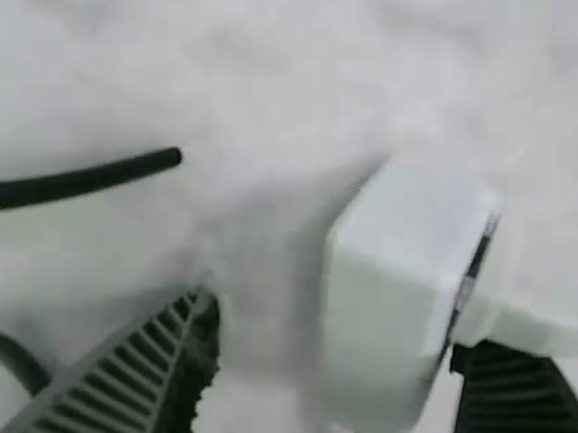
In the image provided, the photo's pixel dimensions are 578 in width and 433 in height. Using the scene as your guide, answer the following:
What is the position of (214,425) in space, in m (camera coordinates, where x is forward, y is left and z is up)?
(0.152, 0.019, -0.052)

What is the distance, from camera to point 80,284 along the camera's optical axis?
0.359ft

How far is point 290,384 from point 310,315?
0.024 meters

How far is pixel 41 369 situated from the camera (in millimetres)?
117

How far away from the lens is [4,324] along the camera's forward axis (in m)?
0.109

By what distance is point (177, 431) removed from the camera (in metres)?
0.099

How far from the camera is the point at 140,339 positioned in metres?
0.103

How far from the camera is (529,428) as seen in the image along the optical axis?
93 millimetres

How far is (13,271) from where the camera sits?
0.335 feet

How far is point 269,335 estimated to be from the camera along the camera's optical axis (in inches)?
5.44

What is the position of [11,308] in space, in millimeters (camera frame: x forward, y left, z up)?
(107, 50, -17)

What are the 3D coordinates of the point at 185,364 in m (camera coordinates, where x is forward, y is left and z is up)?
(0.105, 0.018, -0.025)

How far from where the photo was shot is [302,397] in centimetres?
15.9
